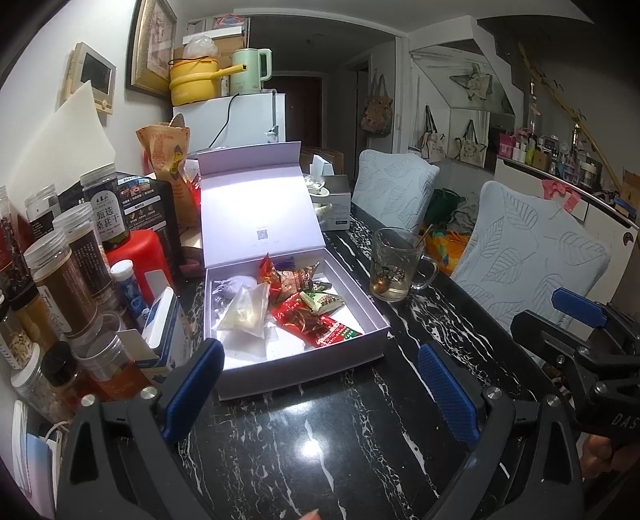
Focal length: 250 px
| pixel (319,126) or pixel (291,167) in front | pixel (291,167) |
| straight-line distance the open white box at (360,344) to the black marble tabletop at (320,448) | 13.1 centimetres |
| the black marble tabletop at (320,448) range from camera | 20.9 centimetres |
